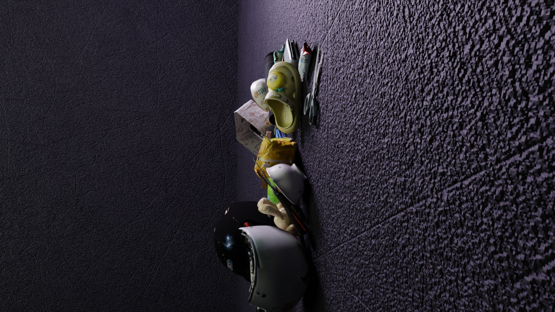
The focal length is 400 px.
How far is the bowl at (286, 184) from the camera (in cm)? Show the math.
Opposite edges: (266, 168), (299, 201)
Physical span parallel to the image plane ≈ 11.6 cm
Span in pixels = √((299 - 266)² + (201 - 168)²) = 47 px
Distance = focal length × physical span / span in pixels = 400 × 11.6 / 47 = 98.7 cm
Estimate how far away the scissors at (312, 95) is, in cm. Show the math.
Opposite edges: (317, 47), (310, 124)
Physical span parallel to the image plane ≈ 17.6 cm
Span in pixels = √((317 - 310)² + (124 - 47)²) = 77 px
Distance = focal length × physical span / span in pixels = 400 × 17.6 / 77 = 91.4 cm
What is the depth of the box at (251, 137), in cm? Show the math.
Opposite edges: (252, 100), (252, 153)
Physical span parallel to the image plane ≈ 18.1 cm
Span in pixels = 153 - 100 = 53 px
Distance = focal length × physical span / span in pixels = 400 × 18.1 / 53 = 136.6 cm
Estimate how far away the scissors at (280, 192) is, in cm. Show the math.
Opposite edges: (256, 161), (305, 233)
Physical span parallel to the image plane ≈ 21.8 cm
Span in pixels = √((305 - 256)² + (233 - 161)²) = 87 px
Distance = focal length × physical span / span in pixels = 400 × 21.8 / 87 = 100.2 cm
